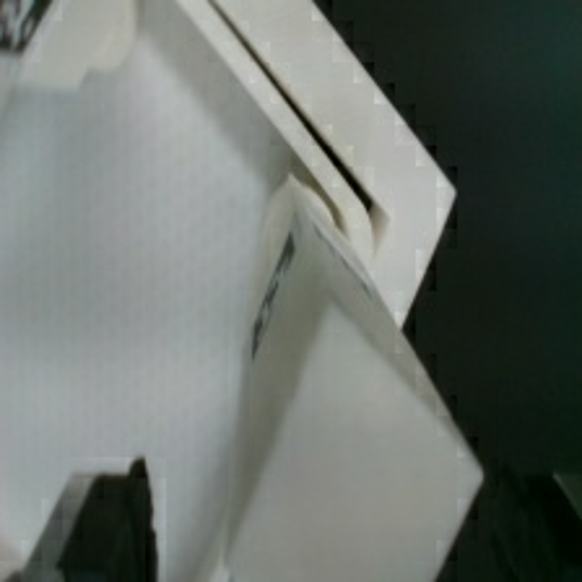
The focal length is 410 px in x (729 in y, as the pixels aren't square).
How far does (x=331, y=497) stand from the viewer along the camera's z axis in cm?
6.3

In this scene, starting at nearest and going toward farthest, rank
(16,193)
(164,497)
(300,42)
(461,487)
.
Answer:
(461,487) < (300,42) < (16,193) < (164,497)

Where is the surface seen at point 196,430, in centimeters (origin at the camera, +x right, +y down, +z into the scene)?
(-4.9, 4.0, 20.2)

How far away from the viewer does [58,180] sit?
0.182 m

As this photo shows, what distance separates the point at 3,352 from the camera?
0.190 meters

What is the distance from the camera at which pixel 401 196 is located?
0.547 ft

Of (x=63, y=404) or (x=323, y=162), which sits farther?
(x=63, y=404)

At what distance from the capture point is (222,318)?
19.6 cm

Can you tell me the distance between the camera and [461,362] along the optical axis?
210 millimetres

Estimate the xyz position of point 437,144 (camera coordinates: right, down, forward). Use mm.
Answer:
(68, -38, 195)

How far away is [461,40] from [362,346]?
16.2cm

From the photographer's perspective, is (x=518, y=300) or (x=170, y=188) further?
(x=518, y=300)

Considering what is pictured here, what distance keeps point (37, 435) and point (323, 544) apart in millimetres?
185

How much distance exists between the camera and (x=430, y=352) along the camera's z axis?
0.682 feet

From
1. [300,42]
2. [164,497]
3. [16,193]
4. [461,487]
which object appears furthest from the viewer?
[164,497]

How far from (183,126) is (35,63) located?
2.77 inches

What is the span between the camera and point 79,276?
189mm

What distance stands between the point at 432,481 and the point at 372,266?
0.108m

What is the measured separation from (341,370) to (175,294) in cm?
14.7

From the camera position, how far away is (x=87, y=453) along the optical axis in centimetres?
19.9

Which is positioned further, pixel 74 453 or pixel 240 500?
pixel 74 453

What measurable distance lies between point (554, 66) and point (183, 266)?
183 millimetres

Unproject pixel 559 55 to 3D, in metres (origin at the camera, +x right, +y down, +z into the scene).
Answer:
(0.125, -0.062, 0.195)
